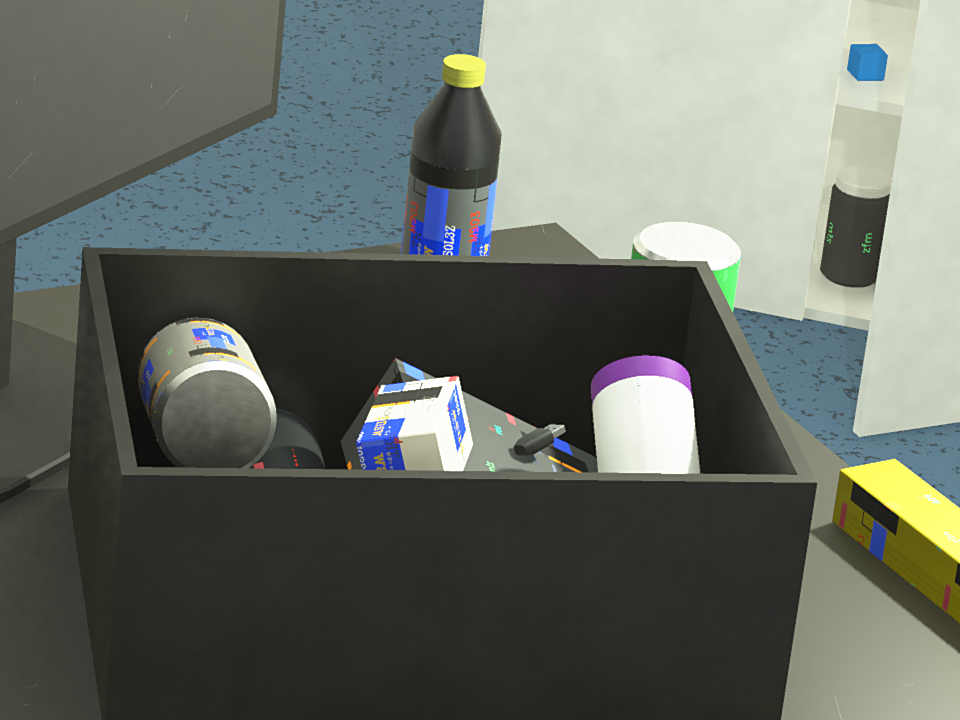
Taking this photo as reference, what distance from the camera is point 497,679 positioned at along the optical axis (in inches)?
91.11

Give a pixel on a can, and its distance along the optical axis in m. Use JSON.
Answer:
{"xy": [206, 396], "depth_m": 2.392}

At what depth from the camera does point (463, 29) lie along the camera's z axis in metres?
5.324

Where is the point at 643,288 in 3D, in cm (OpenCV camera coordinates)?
(10.4, -4.6, 254.4)

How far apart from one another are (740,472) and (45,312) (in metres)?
0.591

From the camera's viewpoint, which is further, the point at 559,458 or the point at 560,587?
the point at 559,458

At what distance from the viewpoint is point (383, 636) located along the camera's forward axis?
2.289 m

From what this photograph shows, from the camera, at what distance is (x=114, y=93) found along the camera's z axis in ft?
8.634

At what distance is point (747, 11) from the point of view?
445.7cm

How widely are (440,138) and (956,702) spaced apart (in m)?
0.624

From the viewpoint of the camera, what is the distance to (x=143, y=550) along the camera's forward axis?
223.8 centimetres

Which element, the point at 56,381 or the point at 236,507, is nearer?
the point at 236,507

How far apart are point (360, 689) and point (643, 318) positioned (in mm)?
375

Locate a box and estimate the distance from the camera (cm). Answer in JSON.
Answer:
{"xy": [416, 428], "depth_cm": 229.7}

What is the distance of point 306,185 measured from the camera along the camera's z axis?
189.29 inches

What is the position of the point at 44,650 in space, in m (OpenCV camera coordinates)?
(-0.259, 0.173, 2.368)

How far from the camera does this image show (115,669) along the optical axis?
2270 mm

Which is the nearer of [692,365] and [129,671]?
[129,671]

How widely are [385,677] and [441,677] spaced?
3.3cm
